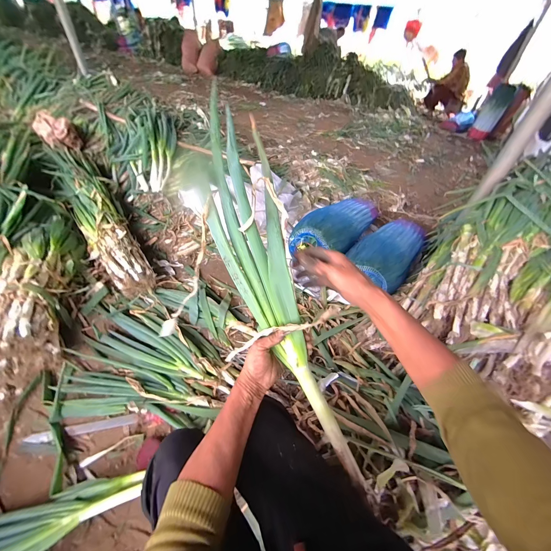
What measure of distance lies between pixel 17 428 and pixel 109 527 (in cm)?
43.5

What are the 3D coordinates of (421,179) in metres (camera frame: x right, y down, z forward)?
(1.376, -0.905, 2.281)

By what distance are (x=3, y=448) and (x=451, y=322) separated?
1430 mm

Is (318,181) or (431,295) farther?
(318,181)

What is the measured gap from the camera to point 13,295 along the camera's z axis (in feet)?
2.808

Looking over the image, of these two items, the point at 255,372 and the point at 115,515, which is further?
the point at 115,515

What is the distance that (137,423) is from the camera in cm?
78.4

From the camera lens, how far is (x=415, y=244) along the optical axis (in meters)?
1.252

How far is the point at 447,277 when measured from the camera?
867 millimetres

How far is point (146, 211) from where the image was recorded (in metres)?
1.290

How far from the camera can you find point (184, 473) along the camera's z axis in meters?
0.324

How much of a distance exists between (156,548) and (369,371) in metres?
0.768

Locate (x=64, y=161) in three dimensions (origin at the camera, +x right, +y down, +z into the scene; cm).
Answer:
(-108.2, -58.6, 124.3)

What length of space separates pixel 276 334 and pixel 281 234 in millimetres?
167

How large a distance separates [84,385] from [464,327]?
4.151ft

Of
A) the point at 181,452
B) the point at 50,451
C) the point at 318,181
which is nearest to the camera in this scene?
the point at 181,452

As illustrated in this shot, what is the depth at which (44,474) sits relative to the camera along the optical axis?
0.679 metres

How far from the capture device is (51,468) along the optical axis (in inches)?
27.18

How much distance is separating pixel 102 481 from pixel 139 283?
67.8 cm

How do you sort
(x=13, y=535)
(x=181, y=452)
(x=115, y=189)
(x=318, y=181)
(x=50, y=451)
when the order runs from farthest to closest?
(x=318, y=181) > (x=115, y=189) > (x=50, y=451) > (x=13, y=535) > (x=181, y=452)

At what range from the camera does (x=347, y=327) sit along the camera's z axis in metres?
1.005

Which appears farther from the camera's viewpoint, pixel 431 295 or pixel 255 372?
pixel 431 295

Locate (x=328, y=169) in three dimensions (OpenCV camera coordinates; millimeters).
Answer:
(435, -863, 1984)
